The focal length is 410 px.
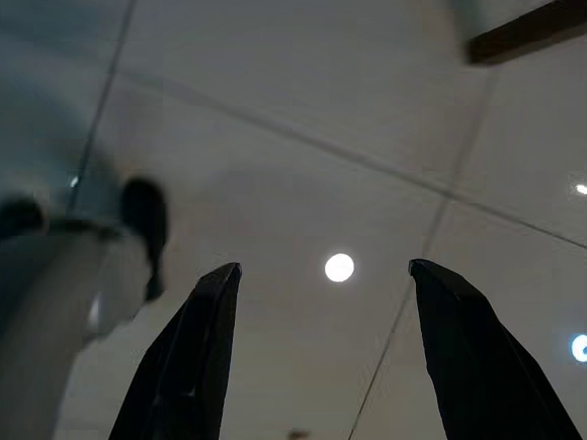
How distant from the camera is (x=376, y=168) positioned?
69.8cm

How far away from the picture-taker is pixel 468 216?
0.737m

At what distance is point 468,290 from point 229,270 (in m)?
0.056

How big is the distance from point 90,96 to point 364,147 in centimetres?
43.1

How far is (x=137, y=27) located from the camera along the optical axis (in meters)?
0.602

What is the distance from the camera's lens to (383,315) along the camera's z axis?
739 millimetres

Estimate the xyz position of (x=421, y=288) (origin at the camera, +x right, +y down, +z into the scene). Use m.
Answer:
(0.034, 0.018, 0.108)

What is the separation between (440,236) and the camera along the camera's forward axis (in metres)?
0.731

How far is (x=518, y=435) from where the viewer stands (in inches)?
2.79

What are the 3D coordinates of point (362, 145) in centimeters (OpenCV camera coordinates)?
(11.6, -12.6, 68.8)

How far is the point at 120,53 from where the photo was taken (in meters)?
0.604

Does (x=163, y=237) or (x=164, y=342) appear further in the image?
(x=163, y=237)

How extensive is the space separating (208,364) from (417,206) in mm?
686

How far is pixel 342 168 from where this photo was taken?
687 mm

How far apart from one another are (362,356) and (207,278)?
2.310ft

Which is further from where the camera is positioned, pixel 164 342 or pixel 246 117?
pixel 246 117
